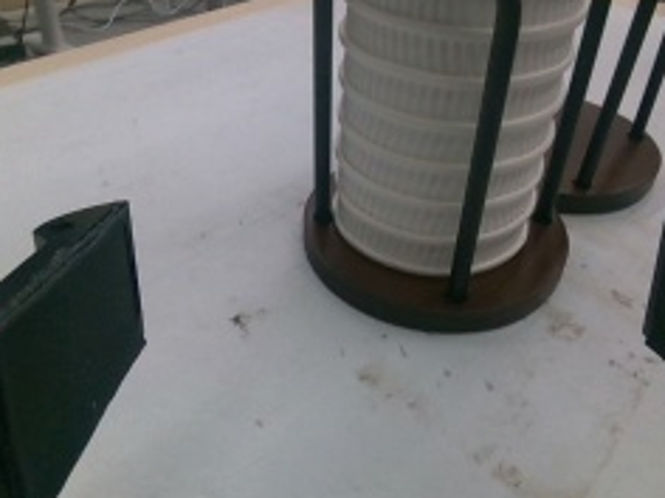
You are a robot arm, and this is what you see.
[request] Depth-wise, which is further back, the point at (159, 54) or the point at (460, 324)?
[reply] the point at (159, 54)
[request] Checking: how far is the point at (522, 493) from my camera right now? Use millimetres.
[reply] ~172 millimetres
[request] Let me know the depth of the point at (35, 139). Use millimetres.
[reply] ~313 millimetres
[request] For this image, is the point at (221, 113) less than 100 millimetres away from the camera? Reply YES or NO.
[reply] NO
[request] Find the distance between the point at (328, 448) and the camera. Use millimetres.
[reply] ~182 millimetres
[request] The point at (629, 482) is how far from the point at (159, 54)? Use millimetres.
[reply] ~362 millimetres
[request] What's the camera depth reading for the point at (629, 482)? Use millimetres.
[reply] ~176 millimetres
